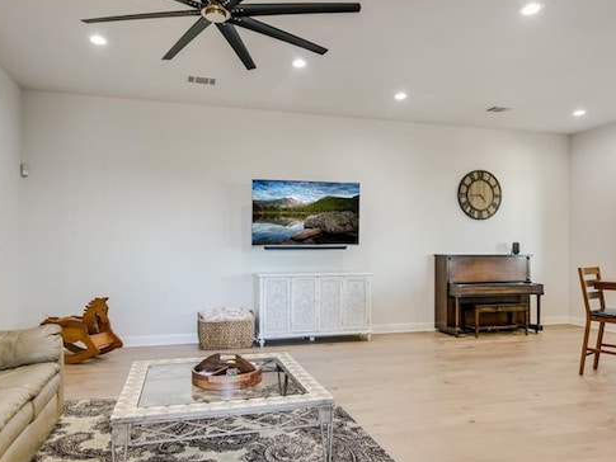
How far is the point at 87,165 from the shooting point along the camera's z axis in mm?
5268

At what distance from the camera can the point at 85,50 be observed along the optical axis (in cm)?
406

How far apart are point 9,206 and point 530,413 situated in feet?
16.9

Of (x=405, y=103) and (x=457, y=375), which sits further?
(x=405, y=103)

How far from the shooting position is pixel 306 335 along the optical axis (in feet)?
17.8

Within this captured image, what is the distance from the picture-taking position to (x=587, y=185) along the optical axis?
6626mm

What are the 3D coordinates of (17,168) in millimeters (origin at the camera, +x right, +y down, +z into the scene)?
(-3116, -667, 4949)

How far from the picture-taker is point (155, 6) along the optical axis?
3.37m

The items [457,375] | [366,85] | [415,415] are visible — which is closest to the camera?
[415,415]

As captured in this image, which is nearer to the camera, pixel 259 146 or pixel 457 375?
pixel 457 375

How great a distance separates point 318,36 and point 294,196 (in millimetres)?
2203

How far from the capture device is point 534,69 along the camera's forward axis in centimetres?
443

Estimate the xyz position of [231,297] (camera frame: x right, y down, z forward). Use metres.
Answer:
(-0.94, 0.83, 5.59)

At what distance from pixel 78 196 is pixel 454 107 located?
456 cm

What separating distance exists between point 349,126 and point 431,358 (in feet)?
10.4

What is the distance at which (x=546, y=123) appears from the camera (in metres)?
6.35

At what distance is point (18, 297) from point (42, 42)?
8.83 ft

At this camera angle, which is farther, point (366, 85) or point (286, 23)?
point (366, 85)

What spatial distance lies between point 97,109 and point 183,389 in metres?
4.11

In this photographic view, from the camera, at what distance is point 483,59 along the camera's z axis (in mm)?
4197

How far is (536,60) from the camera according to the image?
13.9ft

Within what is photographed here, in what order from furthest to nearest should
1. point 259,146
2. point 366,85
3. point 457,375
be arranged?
point 259,146 → point 366,85 → point 457,375

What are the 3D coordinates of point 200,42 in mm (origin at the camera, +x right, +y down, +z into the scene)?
(-897, -1563, 3875)
